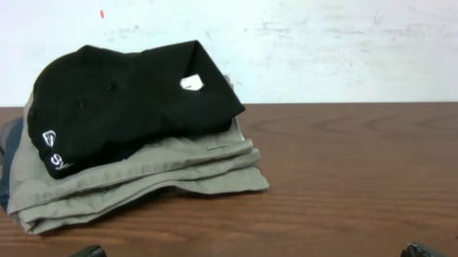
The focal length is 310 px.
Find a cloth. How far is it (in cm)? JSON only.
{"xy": [206, 164], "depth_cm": 35.9}
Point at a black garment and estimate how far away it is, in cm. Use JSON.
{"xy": [113, 102], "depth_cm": 33.5}
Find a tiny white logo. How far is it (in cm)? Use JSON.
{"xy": [49, 135], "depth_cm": 31.1}
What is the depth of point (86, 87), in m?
0.35
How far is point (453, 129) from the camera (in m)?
0.54
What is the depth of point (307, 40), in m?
0.56
